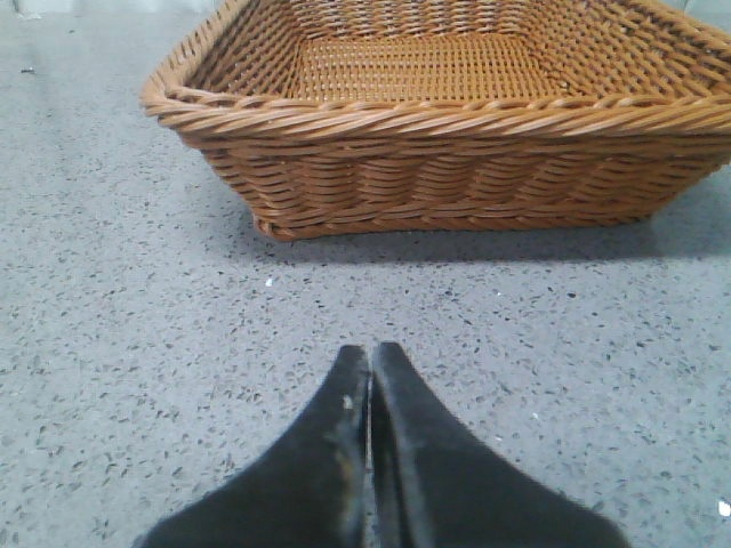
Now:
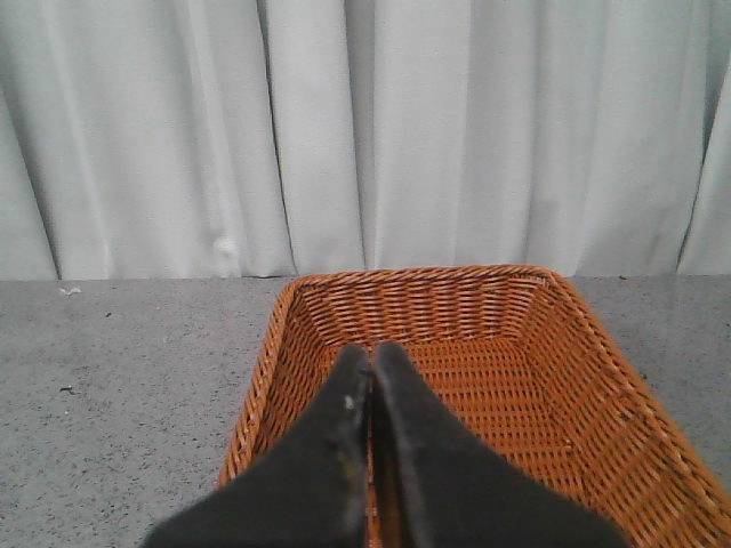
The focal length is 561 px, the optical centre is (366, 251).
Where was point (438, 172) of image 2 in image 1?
out of view
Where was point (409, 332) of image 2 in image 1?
[398, 28]
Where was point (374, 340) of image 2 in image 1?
[359, 34]
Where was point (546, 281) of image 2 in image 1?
out of view
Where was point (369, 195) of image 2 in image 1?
out of view
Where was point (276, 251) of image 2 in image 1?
out of view
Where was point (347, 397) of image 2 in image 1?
on the gripper
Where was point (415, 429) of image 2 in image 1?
on the gripper
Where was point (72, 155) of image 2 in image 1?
out of view
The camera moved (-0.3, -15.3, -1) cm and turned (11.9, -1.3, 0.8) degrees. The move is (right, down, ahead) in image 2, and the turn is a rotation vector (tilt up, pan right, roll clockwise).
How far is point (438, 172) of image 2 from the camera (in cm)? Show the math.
Match in image 1: out of view, so can't triangulate
Estimated depth ≈ 58.8 cm
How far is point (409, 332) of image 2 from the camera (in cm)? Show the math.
Match in image 1: (398, 28)
Lens distortion: small
Without the rotation = (398, 28) rotated by (-11.9, 1.3, -0.8) degrees = (406, 154)
Disparity in y = 154 − 332 = -178 px
Pixels from centre = 154 − 251 = -97 px
Depth = (focal length × move down − pixels from centre × move ahead) ÷ disparity = (561 × (-15.3) − (-97) × (-1)) ÷ (-178) = (-8583.3 − 97) ÷ (-178) = -8680.3 ÷ (-178) = 48.8 cm
